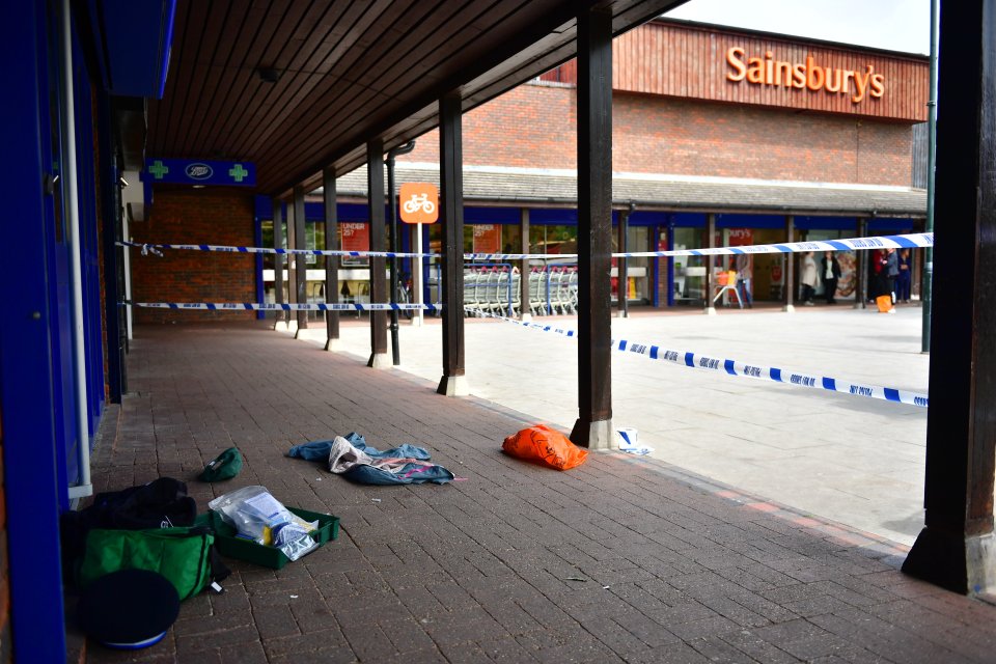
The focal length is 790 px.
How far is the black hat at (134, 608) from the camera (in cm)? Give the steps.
Edge pixels: (75, 608), (180, 608)
Actual size ≈ 30.4 cm
Size in the image = 180 - 75 = 105 px
Depth = focal length · actual size / size in the image = 790 · 30.4 / 105 = 228.7 cm
